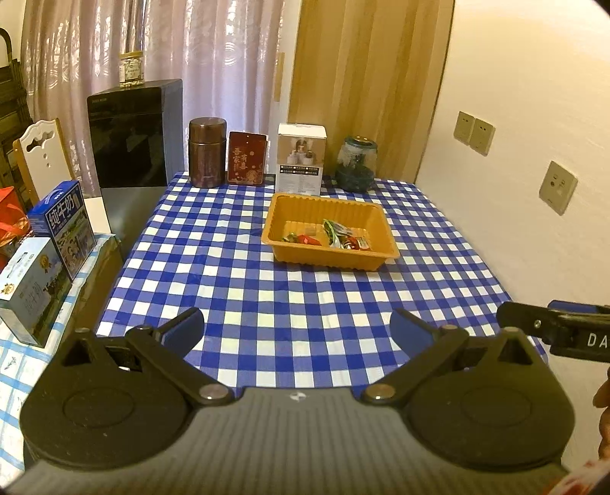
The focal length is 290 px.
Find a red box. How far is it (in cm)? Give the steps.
Pixel: (247, 158)
Edges: (228, 157), (265, 159)
Size in pixels = √((265 − 228)² + (159 − 157)²) = 37 px
Actual size ≈ 10.8 cm
Depth = focal length × actual size / size in pixels = 290 × 10.8 / 37 = 84.6 cm
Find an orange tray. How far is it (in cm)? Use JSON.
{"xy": [331, 254], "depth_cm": 55.2}
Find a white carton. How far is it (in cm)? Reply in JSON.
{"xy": [301, 158], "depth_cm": 76.8}
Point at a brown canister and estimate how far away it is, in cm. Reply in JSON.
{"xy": [207, 152], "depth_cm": 74.3}
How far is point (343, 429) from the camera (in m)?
0.048
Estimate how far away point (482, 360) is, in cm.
6.4
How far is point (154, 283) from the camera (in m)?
0.484
